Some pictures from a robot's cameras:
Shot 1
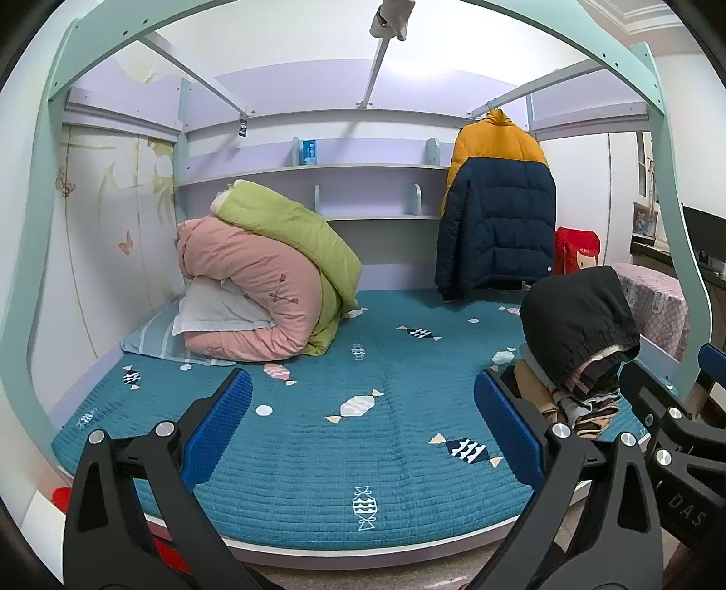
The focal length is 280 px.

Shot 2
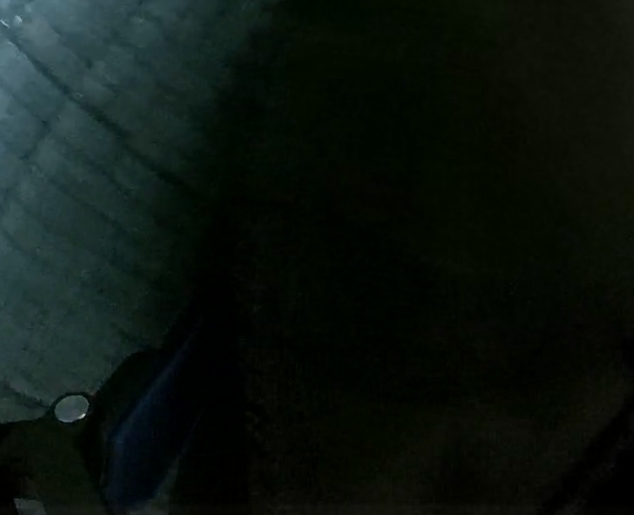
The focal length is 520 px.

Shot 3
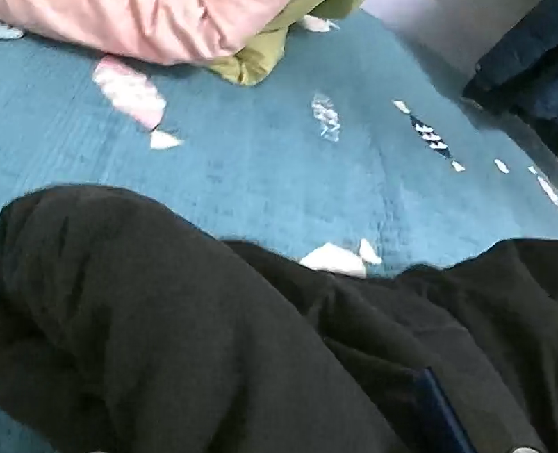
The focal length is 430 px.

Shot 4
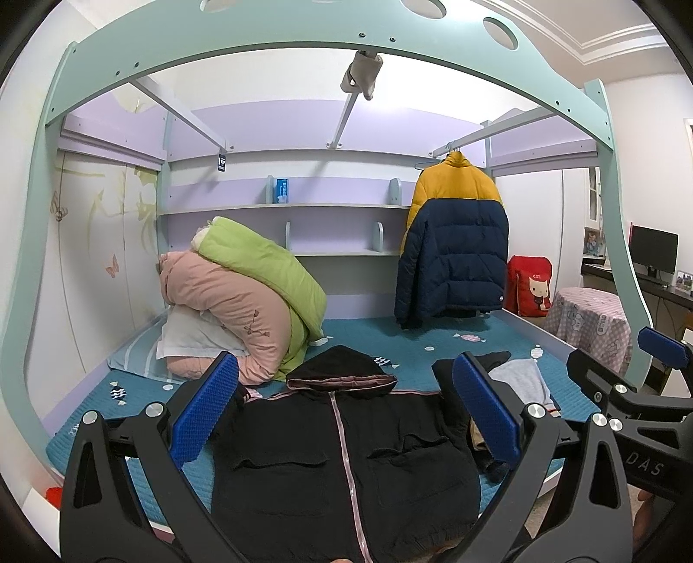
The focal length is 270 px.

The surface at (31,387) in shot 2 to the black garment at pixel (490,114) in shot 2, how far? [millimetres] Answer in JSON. {"estimate_mm": 118}
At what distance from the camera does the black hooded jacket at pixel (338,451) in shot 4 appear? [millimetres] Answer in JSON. {"estimate_mm": 563}
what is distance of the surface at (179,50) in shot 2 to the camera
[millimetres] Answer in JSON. {"estimate_mm": 102}
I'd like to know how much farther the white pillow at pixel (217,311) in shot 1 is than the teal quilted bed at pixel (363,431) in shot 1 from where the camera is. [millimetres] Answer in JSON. {"estimate_mm": 247}
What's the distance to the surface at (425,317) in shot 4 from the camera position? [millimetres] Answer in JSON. {"estimate_mm": 1219}
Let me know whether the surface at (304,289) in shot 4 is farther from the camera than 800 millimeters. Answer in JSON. {"estimate": true}
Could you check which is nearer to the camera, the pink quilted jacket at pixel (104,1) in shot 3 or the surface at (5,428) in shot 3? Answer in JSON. {"estimate": "surface at (5,428) in shot 3"}
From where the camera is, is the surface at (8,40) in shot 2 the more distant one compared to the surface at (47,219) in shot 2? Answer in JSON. {"estimate": false}
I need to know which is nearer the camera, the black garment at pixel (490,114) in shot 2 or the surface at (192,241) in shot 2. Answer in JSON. {"estimate": "black garment at pixel (490,114) in shot 2"}
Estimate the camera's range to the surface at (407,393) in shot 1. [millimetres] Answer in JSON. {"estimate_mm": 726}
